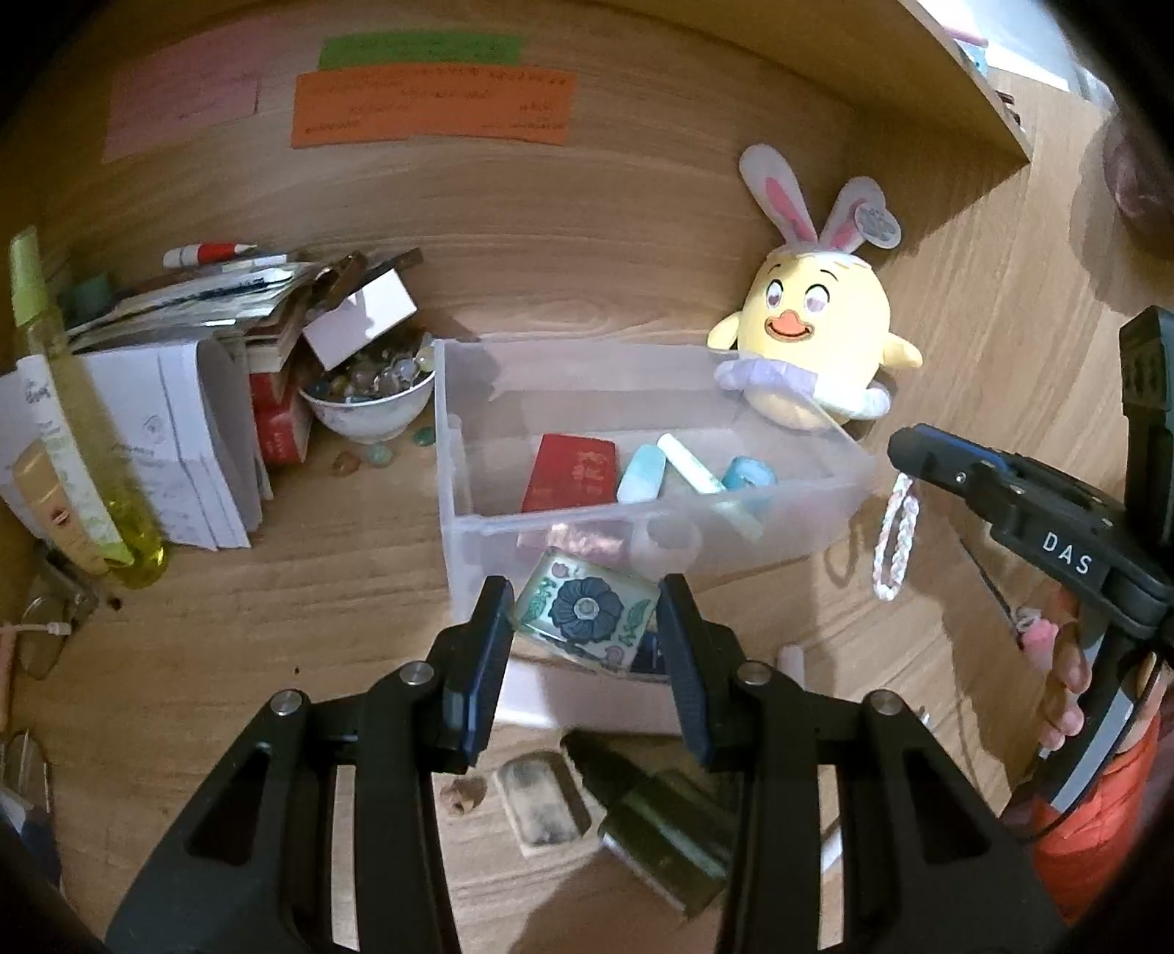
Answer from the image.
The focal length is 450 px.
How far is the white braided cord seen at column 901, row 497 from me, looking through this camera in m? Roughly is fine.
0.18 meters.
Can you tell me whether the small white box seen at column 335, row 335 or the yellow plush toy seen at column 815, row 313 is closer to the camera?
The small white box.
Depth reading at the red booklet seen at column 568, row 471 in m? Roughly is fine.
0.29 meters.
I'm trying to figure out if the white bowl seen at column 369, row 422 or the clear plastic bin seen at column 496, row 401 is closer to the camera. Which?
The white bowl.
